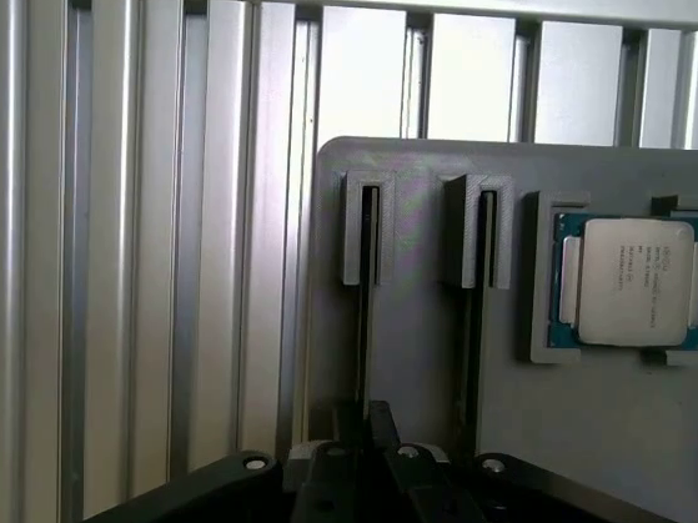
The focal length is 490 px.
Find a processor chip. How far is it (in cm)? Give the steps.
Location: (634, 295)
Edge pixels: (630, 345), (640, 218)
Apparent size = sqrt((640 - 630)^2 + (345 - 218)^2) = 127 px
Physical size ≈ 4.2 cm
Depth = focal length * physical size / apparent size = 490 * 4.2 / 127 = 16.2 cm
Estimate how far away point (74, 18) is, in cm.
17.4
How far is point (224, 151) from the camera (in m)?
0.176
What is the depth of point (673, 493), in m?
0.179
